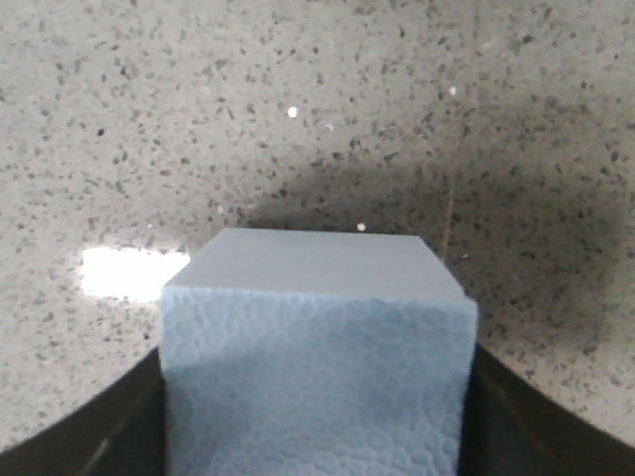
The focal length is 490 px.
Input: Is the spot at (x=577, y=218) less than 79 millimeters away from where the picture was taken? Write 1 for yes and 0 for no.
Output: 0
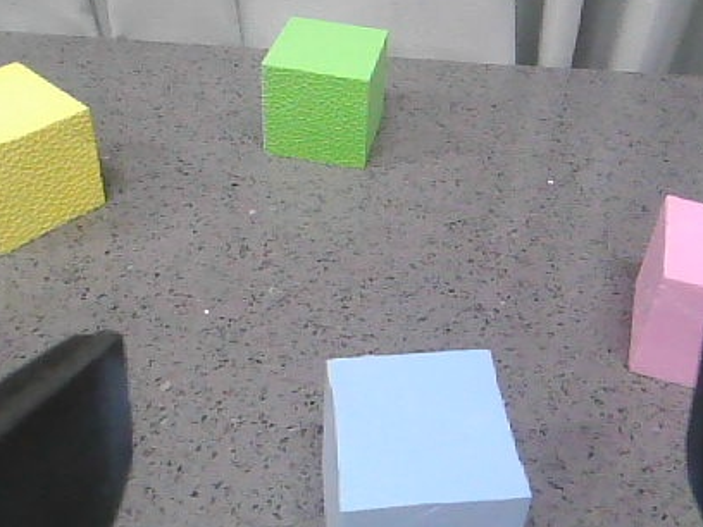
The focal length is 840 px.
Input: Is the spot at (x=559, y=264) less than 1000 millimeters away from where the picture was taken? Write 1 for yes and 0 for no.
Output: 1
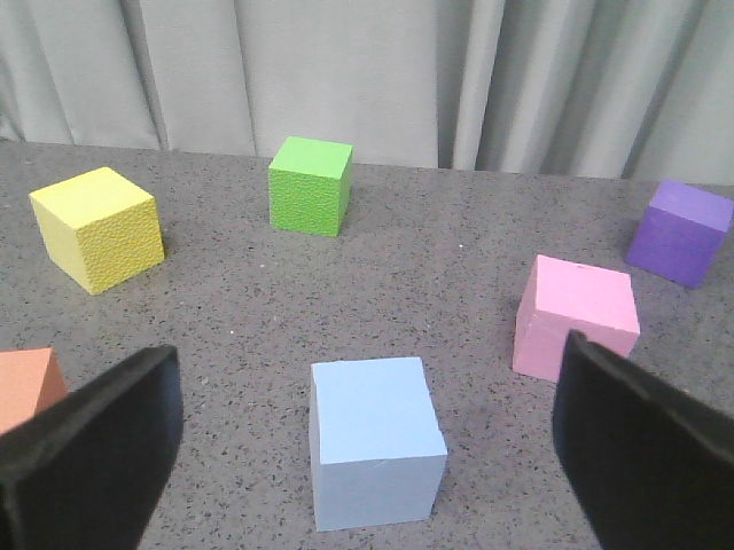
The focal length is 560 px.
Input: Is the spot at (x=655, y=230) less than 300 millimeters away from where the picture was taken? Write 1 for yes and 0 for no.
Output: 0
